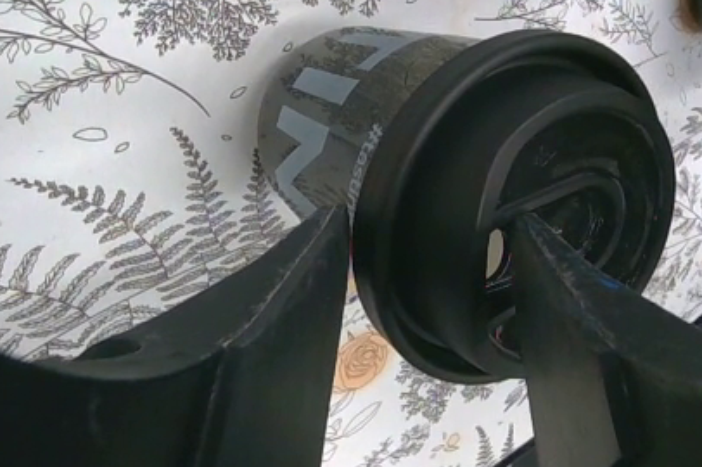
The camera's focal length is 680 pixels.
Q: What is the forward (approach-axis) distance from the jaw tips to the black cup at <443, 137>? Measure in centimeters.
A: 0.8 cm.
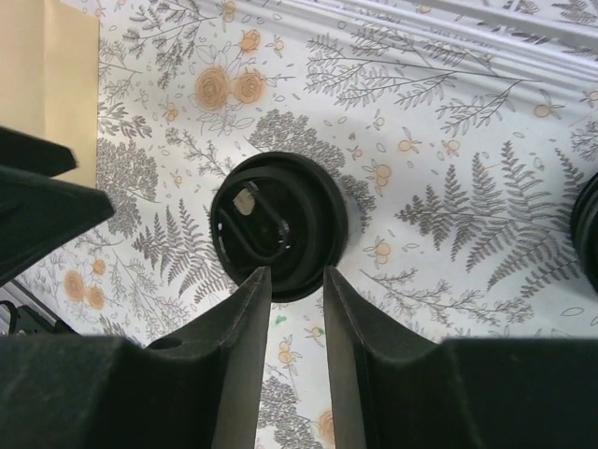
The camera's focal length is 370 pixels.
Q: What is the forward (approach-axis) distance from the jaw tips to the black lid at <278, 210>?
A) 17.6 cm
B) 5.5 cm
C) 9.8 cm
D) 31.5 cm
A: B
